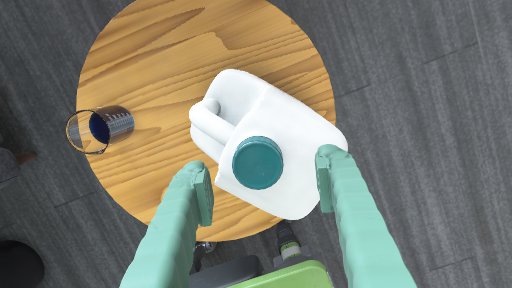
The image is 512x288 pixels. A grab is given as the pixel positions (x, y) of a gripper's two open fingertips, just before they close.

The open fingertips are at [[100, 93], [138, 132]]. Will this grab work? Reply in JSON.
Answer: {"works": false, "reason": "slips"}

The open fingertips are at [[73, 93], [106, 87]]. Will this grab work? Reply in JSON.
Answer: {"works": false, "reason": "misses"}

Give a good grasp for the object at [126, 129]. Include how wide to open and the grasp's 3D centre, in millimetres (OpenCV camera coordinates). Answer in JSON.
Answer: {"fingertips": [[107, 103], [117, 149]], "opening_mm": 76, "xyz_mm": [-236, -28, 491]}

